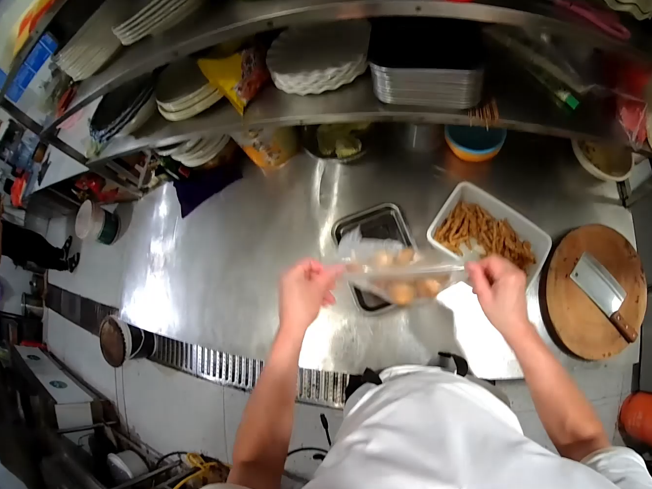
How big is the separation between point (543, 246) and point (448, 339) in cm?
32.9

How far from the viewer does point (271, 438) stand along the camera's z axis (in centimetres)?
37.4

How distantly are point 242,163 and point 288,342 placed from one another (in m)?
0.697

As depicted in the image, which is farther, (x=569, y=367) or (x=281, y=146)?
(x=281, y=146)

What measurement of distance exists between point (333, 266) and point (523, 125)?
0.434 m

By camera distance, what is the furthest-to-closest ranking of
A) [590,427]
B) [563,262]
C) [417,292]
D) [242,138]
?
[242,138] → [563,262] → [417,292] → [590,427]

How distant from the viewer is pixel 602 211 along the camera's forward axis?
609mm

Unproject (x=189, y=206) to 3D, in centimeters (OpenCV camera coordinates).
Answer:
(-48.3, -13.1, 97.3)

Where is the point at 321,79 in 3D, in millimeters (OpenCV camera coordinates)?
(-20, -297, 490)

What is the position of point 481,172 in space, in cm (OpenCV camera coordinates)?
(44.1, -21.1, 77.0)

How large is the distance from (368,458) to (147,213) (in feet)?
3.845

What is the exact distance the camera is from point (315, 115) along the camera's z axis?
0.558 m

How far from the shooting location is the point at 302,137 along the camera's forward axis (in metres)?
0.860

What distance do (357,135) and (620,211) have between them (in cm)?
86.5

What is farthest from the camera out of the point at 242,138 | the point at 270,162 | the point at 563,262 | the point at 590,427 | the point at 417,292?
the point at 270,162

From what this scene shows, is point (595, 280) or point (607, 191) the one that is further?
point (607, 191)

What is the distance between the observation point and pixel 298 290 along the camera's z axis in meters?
0.451

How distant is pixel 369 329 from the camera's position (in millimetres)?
713

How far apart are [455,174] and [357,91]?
417 mm

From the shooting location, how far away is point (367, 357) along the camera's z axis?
0.701 m

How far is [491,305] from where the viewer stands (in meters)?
0.383

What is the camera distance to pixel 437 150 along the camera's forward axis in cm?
78.9

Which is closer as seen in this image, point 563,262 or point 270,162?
point 563,262
